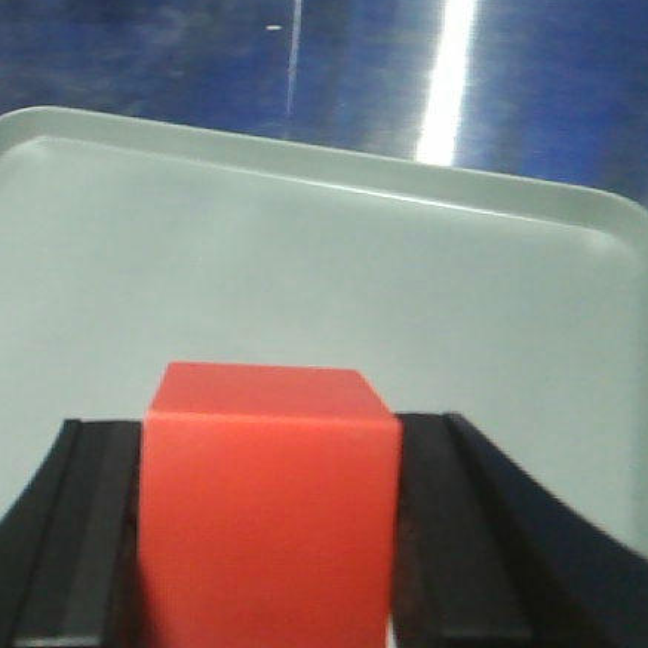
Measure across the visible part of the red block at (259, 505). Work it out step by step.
Physical span: about 3.3 cm
Edge pixels: (140, 505), (395, 505)
Span in the image = 395 - 140 = 255 px
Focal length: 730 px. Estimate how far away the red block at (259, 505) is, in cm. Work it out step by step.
Depth = focal length * physical span / span in the image = 730 * 3.3 / 255 = 9.4 cm
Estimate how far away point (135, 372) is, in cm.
29.9
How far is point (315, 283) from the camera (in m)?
0.321
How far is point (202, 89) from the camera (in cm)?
42.8
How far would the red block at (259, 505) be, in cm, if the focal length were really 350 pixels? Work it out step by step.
Depth = focal length * physical span / span in the image = 350 * 3.3 / 255 = 4.5 cm
